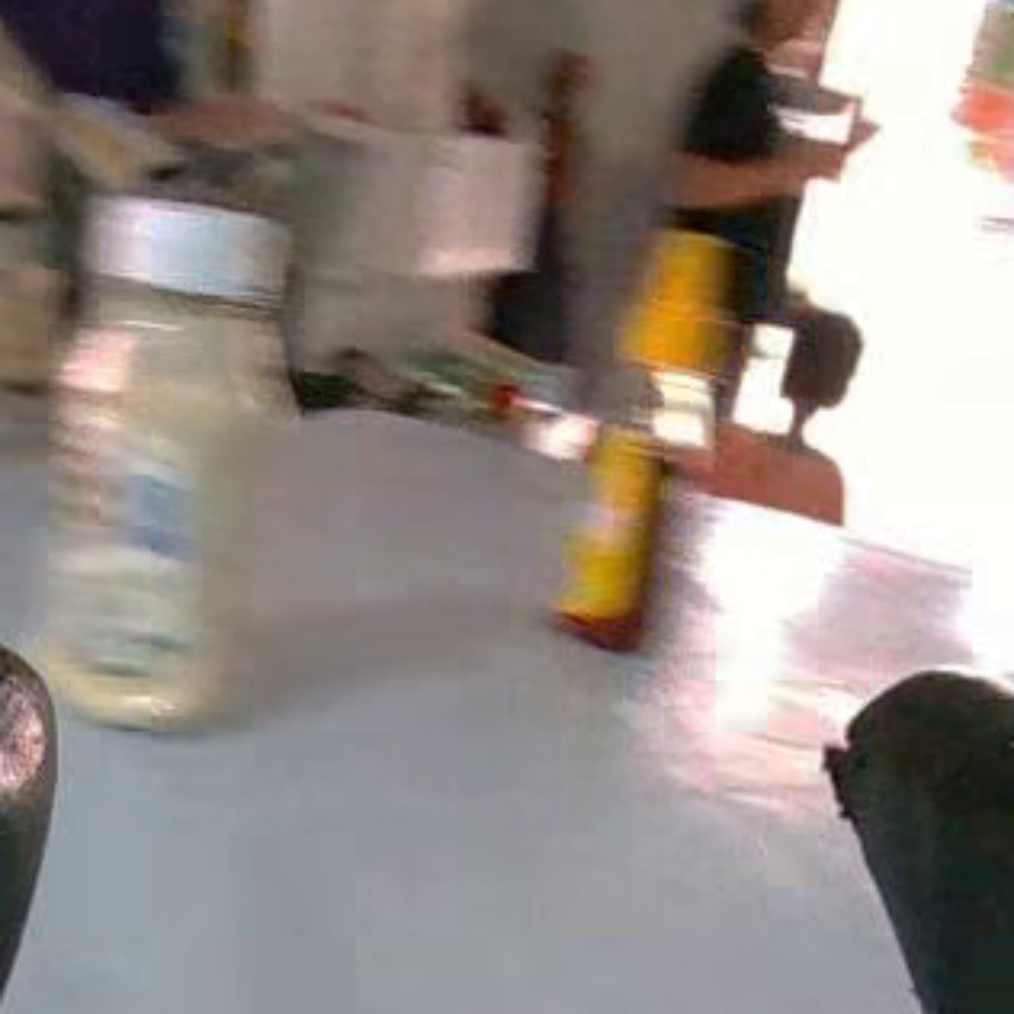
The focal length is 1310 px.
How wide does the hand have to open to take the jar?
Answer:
about 5.3 cm
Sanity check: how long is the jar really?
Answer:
about 14.0 cm
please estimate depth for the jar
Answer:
about 33.8 cm
